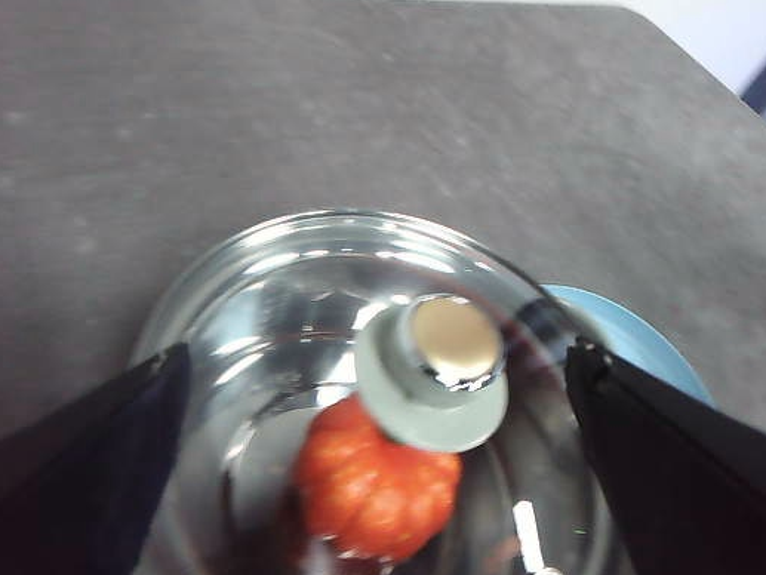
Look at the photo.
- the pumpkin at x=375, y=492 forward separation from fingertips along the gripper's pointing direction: 120 millimeters
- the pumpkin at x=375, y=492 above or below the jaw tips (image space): below
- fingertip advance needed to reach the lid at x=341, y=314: 228 millimeters
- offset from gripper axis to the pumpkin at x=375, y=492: left 3 millimeters, down 140 millimeters
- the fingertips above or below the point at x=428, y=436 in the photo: above
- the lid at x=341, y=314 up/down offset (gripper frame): down 111 millimeters
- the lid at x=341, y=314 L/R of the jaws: left
